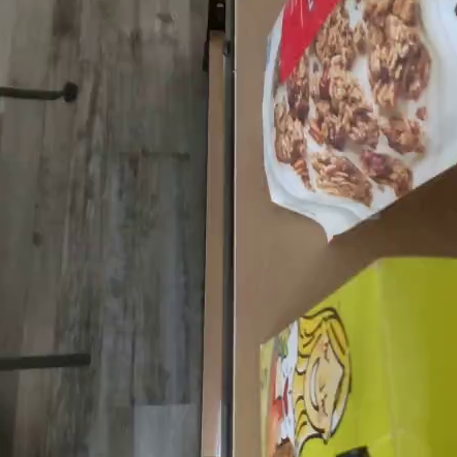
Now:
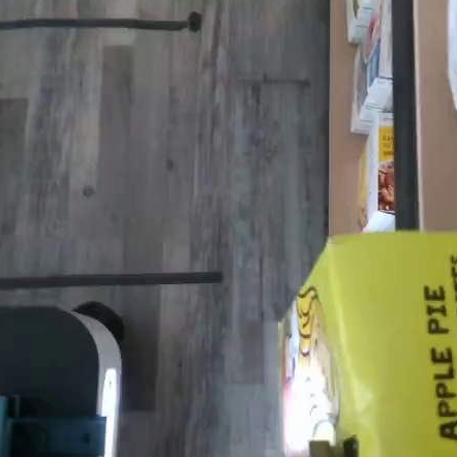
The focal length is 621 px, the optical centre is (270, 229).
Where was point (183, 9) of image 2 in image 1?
[59, 79]
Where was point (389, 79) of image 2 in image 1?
hidden
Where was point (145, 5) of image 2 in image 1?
[17, 74]
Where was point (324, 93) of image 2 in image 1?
[203, 168]
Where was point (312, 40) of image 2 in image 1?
[192, 116]
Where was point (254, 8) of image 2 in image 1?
[133, 82]
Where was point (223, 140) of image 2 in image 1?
[97, 212]
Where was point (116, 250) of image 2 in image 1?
out of view
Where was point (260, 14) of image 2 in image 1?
[139, 88]
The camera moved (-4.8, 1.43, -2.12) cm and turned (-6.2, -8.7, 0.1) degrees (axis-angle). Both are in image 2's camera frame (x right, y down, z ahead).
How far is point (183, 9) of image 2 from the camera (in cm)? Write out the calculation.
In image 1: (59, 79)
Lens distortion: small
Corrected for the turn = (59, 79) rotated by (6.2, 8.7, -0.1) degrees = (155, 13)
Disparity in x = 155 − 183 = -28 px
Pixels from centre = 155 − 270 = -115 px
Depth = (focal length × move right − pixels from centre × move ahead) ÷ disparity = (621 × (-4.8) − (-115) × (-2.12)) ÷ (-28) = (-2980.8 − 243.8) ÷ (-28) = -3224.6 ÷ (-28) = 115.2 cm
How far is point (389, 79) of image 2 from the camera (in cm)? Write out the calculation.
In image 1: hidden, so can't triangulate
Depth ≈ 81.7 cm
